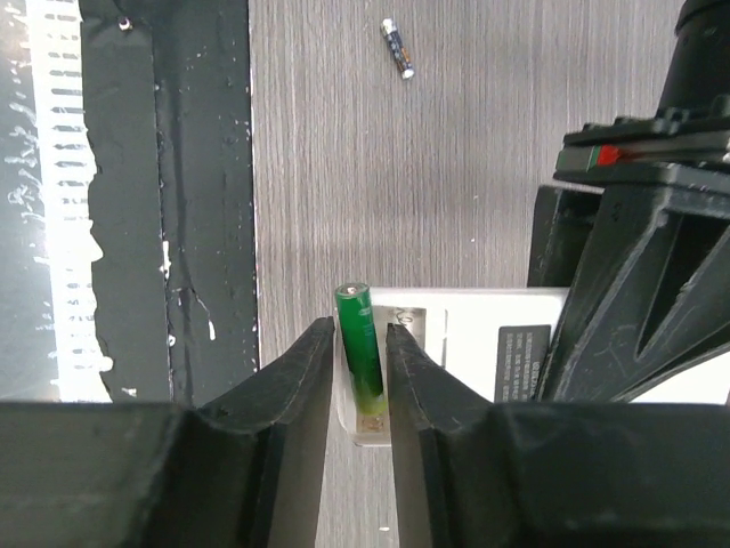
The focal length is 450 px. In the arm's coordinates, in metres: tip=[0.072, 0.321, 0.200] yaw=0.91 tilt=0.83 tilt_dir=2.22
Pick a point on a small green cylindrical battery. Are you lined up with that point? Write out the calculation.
Small green cylindrical battery: at (350, 296)
Spot straight below the gripper: (358, 327)
Error right in the picture ≈ -0.006 m
Error up in the picture ≈ 0.013 m
Picture right, in the arm's axes = (cos(yaw), sin(yaw)) = (cos(0.91), sin(0.91)) = (0.614, 0.790)
Picture up, in the arm's axes = (-sin(yaw), cos(yaw)) = (-0.790, 0.614)
Move = error right * picture right + error up * picture up = -0.006 * (0.614, 0.790) + 0.013 * (-0.790, 0.614) = (-0.014, 0.003) m
Goal = tip + move = (0.072, 0.321) + (-0.014, 0.003) = (0.058, 0.324) m
Distance to move = sqrt((-0.014)^2 + 0.003^2) = 0.014 m
Lined up (within 0.02 m)? 0.014 < 0.02, so yes
